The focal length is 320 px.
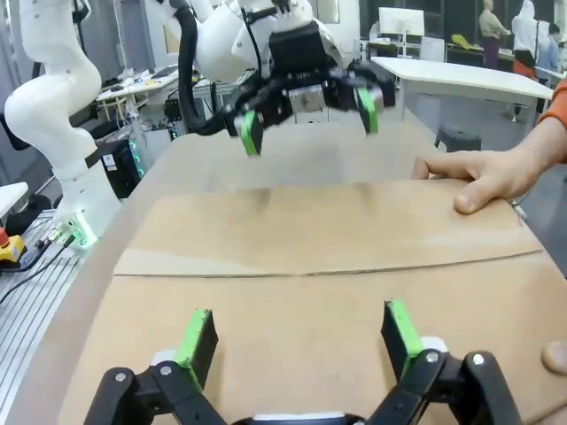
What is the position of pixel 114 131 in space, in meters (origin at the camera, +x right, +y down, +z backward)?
(-1.437, -0.742, -2.397)

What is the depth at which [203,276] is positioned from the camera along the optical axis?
7.73 inches

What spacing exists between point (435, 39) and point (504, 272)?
14.825 feet

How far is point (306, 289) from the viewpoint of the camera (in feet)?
0.590

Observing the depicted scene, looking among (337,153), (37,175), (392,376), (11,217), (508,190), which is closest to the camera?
(392,376)

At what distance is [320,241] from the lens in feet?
0.745

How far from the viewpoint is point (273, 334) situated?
0.513 feet

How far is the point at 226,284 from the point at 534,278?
0.209 metres

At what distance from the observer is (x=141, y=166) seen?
214.5 centimetres

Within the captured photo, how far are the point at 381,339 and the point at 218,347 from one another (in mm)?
81

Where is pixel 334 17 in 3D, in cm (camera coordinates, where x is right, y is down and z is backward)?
(80.0, -318.2, -432.8)

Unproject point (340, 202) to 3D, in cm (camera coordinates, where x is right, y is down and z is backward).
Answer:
(4.9, -1.4, -27.1)

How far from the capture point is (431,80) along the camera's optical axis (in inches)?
48.36

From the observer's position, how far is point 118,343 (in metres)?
0.147

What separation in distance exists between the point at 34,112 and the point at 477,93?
1.637 metres

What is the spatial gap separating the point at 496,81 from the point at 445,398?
1.744 metres

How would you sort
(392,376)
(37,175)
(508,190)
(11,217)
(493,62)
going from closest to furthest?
(392,376)
(508,190)
(11,217)
(37,175)
(493,62)

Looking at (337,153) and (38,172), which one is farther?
(38,172)

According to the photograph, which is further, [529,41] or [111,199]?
[529,41]

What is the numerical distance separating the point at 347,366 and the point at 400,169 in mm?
456

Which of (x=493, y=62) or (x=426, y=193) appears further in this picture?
(x=493, y=62)

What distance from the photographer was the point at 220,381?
134mm

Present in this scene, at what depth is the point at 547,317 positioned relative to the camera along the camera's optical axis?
14.3cm
